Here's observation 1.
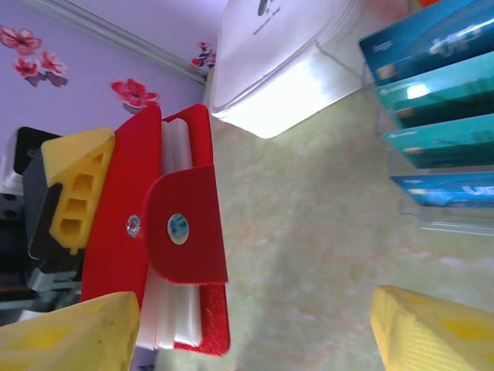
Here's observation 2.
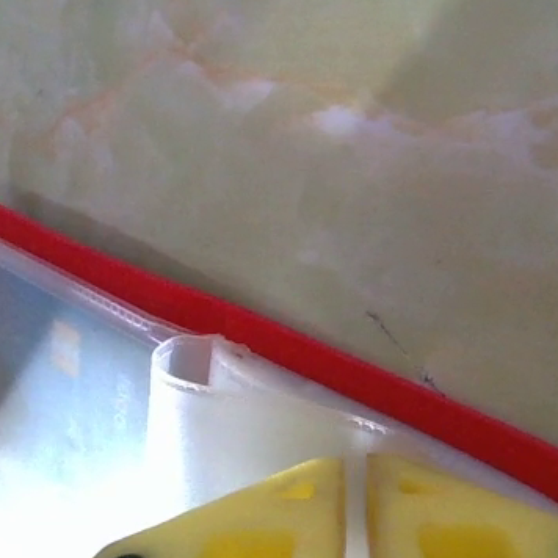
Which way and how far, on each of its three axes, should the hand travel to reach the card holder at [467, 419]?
Right: 1.6 cm, up: 1.0 cm and forward: 0.3 cm.
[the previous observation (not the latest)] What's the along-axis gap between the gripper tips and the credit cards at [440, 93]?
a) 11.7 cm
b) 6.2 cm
a) 11.7 cm
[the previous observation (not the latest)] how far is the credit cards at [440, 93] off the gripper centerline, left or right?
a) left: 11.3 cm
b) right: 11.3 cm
b) right: 11.3 cm
